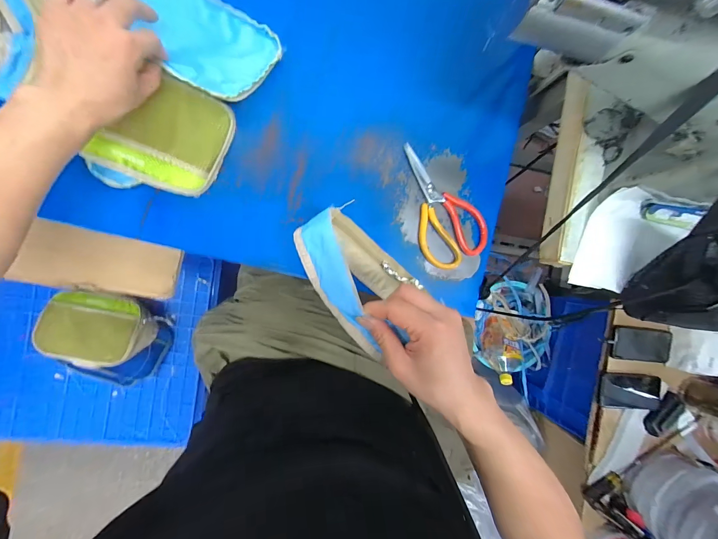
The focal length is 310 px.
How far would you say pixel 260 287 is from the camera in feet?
1.617

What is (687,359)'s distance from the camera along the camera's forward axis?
75.2cm

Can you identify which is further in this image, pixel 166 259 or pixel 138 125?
pixel 166 259

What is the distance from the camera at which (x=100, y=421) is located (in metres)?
0.701

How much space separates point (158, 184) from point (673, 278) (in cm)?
64.1

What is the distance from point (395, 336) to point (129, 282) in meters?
0.386

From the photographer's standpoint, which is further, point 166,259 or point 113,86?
point 166,259

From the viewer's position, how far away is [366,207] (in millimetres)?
470

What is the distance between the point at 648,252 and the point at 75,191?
745mm

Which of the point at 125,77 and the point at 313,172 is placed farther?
the point at 313,172

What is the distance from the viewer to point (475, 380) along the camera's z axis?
0.302 metres

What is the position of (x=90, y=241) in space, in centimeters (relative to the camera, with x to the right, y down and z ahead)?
(-36.2, -3.8, 41.8)

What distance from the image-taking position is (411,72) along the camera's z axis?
52.4cm

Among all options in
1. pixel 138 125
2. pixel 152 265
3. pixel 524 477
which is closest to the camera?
pixel 524 477

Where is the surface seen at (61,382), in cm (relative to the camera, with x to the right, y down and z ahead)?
(-65.7, 24.9, 68.6)

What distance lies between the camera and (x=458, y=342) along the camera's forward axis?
282 mm

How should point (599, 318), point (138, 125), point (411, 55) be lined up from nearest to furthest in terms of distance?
point (138, 125) < point (411, 55) < point (599, 318)

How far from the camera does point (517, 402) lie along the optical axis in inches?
37.76

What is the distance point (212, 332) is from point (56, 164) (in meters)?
0.276

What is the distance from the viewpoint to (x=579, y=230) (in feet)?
1.353

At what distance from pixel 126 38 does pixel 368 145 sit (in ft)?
0.955

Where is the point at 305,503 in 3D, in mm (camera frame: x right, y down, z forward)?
(-54, 235, 312)

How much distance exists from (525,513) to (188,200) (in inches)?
21.26
